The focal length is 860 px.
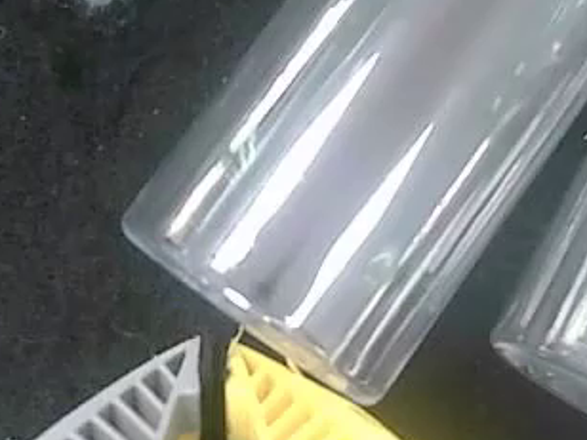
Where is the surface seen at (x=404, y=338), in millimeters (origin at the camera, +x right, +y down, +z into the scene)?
(17, 18, 133)

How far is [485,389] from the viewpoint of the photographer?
13.8 centimetres

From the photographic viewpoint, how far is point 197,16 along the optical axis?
14.4 centimetres

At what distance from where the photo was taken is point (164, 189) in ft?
0.452

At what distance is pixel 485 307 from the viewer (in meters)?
0.139

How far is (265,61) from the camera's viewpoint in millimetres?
139

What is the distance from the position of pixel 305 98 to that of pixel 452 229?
0.030 meters

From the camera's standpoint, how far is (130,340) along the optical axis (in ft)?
0.450

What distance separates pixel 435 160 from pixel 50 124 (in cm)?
6.2

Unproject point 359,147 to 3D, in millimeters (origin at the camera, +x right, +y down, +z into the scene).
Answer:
(10, -11, 129)

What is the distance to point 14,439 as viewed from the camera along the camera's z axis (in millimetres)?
135

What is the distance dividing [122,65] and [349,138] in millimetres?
41

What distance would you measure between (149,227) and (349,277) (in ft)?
0.109

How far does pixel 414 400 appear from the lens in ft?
0.450

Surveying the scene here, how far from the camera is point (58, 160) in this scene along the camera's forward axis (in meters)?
0.140

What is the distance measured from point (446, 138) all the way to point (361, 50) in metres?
0.019

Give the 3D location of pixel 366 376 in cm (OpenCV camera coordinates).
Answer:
(1.1, 2.4, 13.2)
